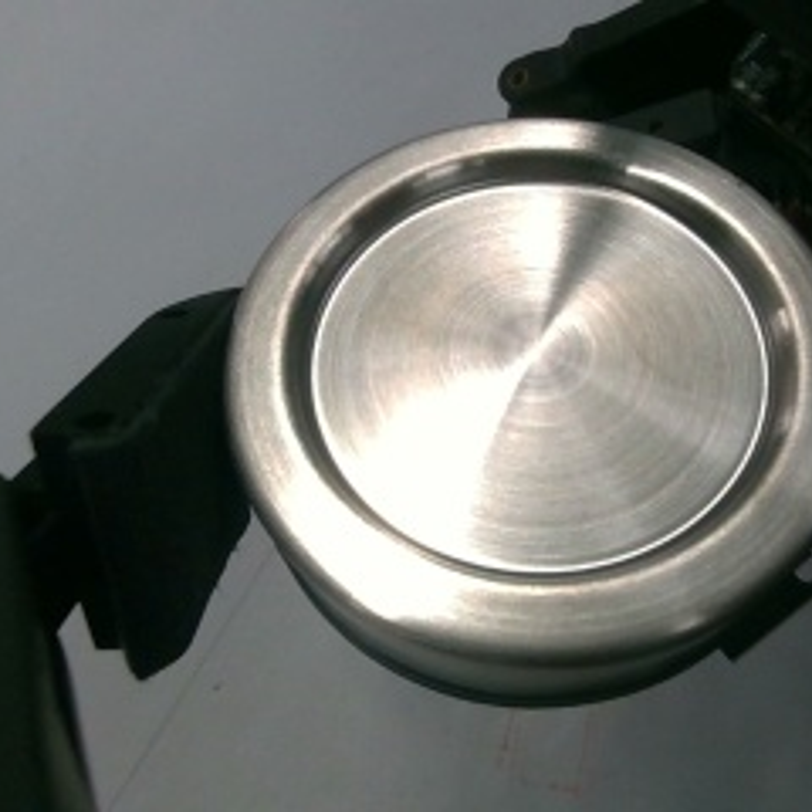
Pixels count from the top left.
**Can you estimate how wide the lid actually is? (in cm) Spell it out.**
seven centimetres

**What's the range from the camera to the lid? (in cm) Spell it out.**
nine centimetres

